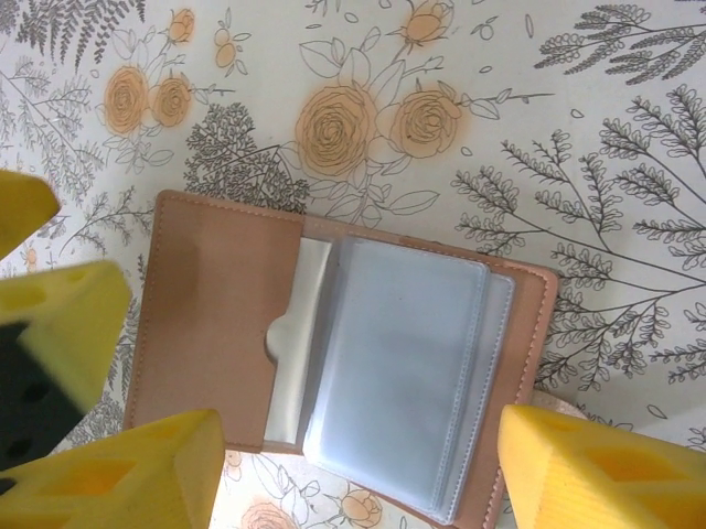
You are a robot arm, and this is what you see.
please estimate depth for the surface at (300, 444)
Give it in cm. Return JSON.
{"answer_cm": 18.9}

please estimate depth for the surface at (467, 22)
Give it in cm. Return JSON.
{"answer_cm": 15.9}

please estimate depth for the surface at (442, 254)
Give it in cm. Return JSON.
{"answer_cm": 16.2}

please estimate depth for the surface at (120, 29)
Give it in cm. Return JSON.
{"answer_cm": 25.3}

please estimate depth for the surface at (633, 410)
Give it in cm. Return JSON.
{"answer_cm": 13.6}

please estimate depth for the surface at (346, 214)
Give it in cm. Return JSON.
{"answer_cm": 18.4}

